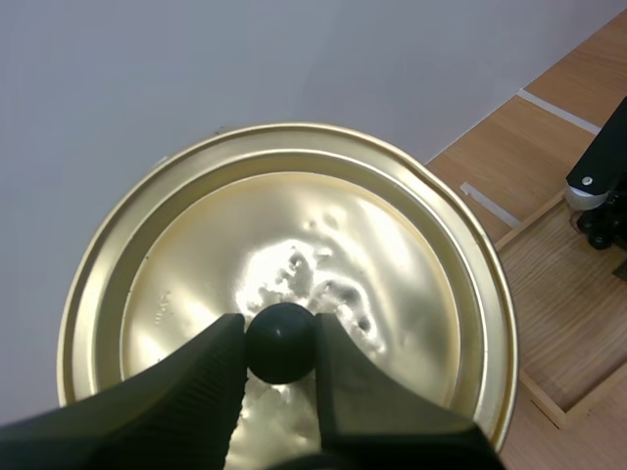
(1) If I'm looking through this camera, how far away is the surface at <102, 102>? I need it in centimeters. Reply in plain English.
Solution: The surface at <102, 102> has a depth from the camera of 24.1 centimeters.
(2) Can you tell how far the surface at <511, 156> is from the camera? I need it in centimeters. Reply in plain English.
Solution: The surface at <511, 156> is at a depth of 48.5 centimeters.
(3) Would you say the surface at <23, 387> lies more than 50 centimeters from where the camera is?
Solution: No
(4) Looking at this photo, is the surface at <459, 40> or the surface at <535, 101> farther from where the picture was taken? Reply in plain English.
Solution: Of the surface at <459, 40> and the surface at <535, 101>, the one farther from the camera is the surface at <535, 101>.
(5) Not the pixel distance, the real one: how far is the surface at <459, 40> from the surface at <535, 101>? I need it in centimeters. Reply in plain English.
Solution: Between the surface at <459, 40> and the surface at <535, 101>, the distance is 18.9 centimeters.
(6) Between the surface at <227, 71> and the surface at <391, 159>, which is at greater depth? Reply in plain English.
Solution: Between the surface at <227, 71> and the surface at <391, 159>, the greater distance from the camera belongs to the surface at <227, 71>.
